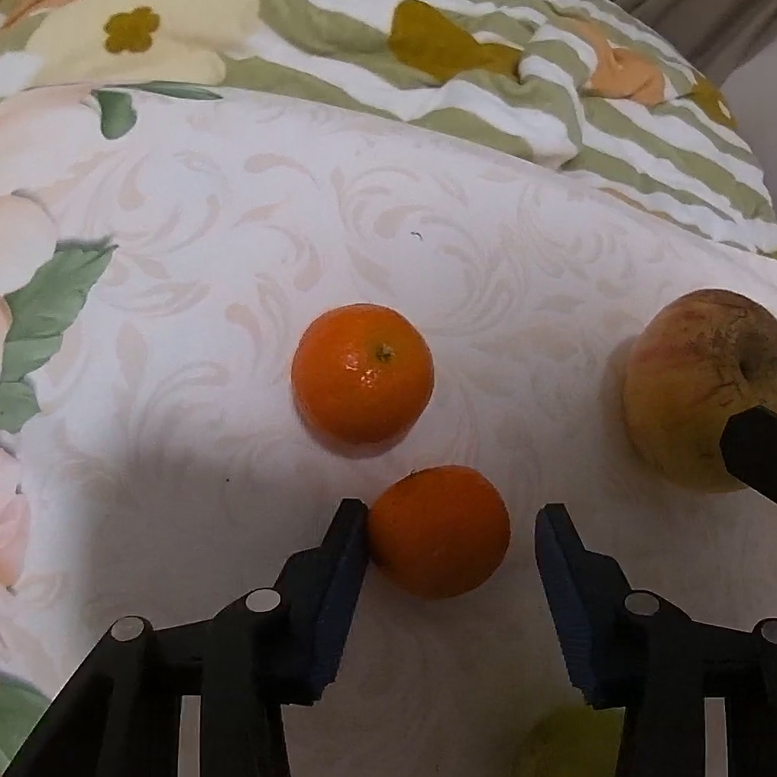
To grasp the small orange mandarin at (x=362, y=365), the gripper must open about 1.4in.
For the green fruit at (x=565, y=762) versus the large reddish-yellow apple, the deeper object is the large reddish-yellow apple.
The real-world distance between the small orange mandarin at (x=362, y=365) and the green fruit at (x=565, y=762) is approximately 4.6in.
